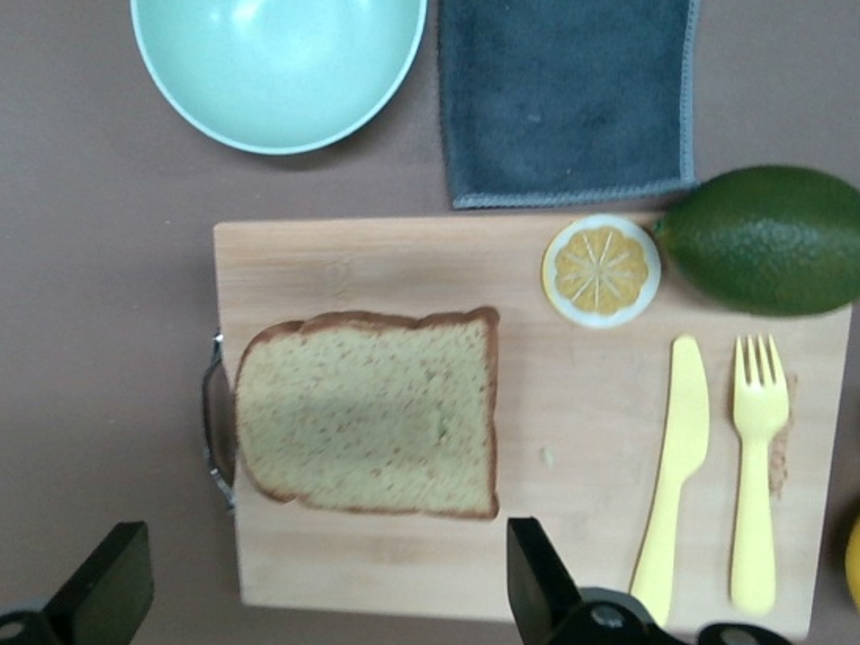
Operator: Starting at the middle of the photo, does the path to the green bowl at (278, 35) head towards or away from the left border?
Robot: Towards.
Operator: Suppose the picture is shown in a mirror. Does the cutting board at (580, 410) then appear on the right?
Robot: No.
